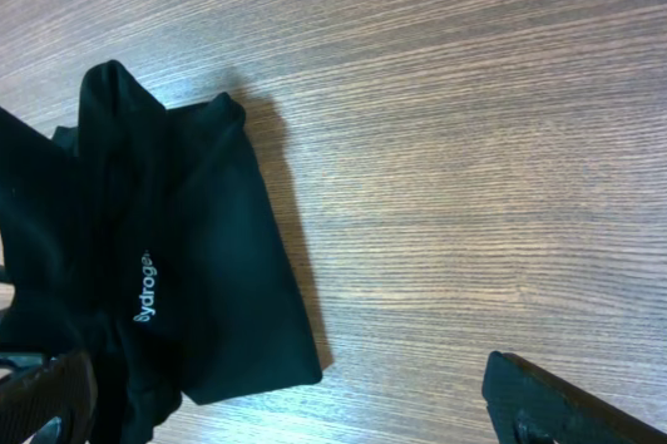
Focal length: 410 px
**Question:** For alignment with the small white logo at (x=147, y=267), what lateral step should the arm take, in cm?
**Answer:** Left 9.5 centimetres.

**Question:** Tell me whether the garment at (x=124, y=203) is left or right of the end effector.
**Answer:** Left.

**Question:** What's the depth to the garment at (x=124, y=203), in cm?
**Answer:** Around 24.6 centimetres.

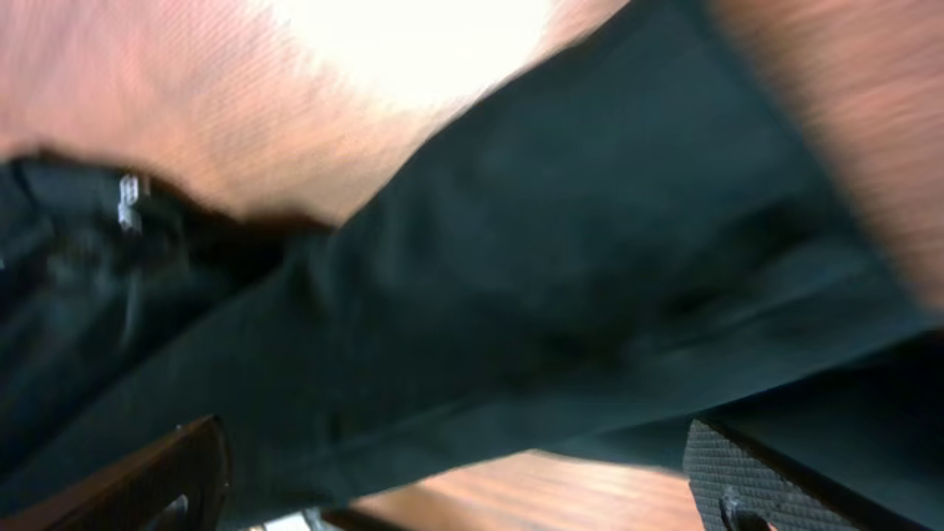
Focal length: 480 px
**Question:** For alignment with the garment at (x=608, y=267), what lateral step should the arm take, in cm?
**Answer:** Right 4.3 centimetres.

**Question:** What's the depth to the garment at (x=608, y=267), in cm?
**Answer:** Around 14.8 centimetres.

